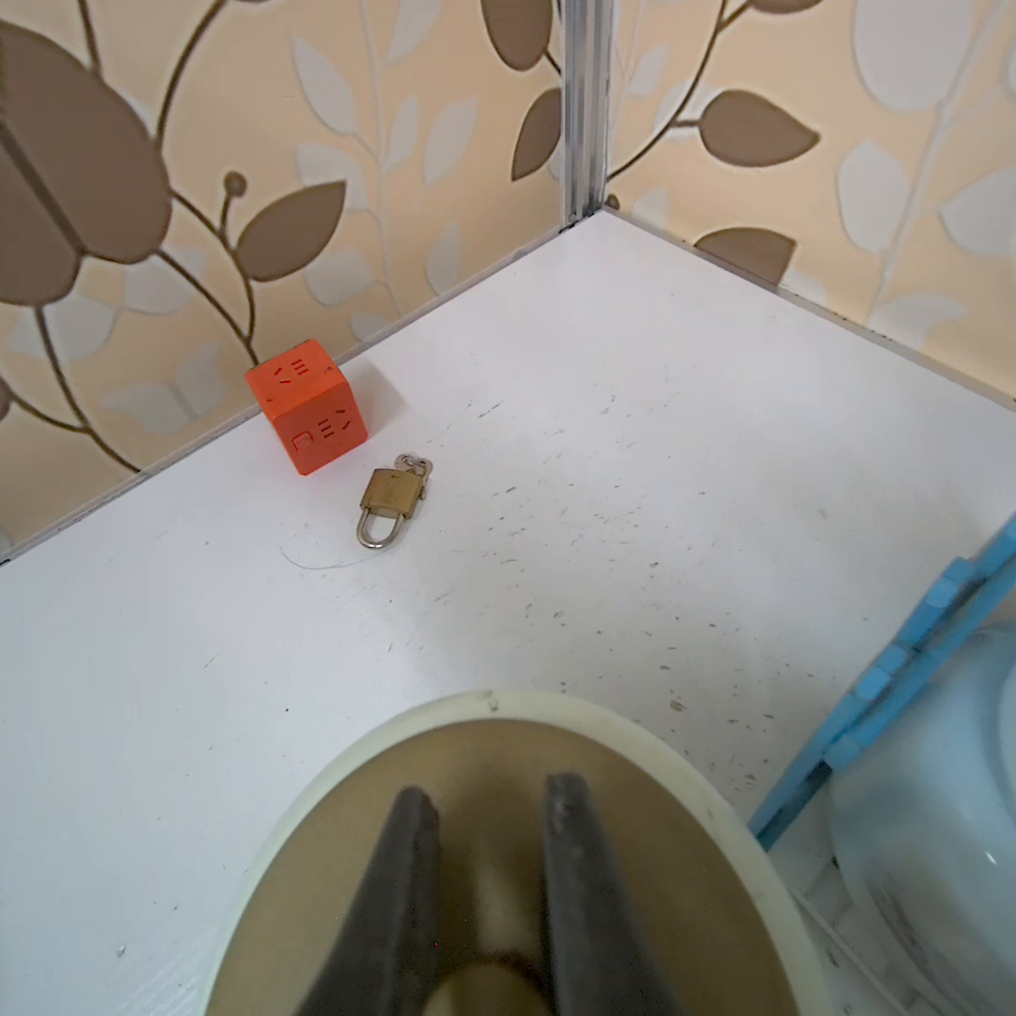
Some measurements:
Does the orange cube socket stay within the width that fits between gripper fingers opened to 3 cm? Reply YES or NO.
NO

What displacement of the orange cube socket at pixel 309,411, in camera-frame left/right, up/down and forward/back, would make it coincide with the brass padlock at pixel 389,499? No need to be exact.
Right: 6 cm, down: 6 cm and back: 1 cm

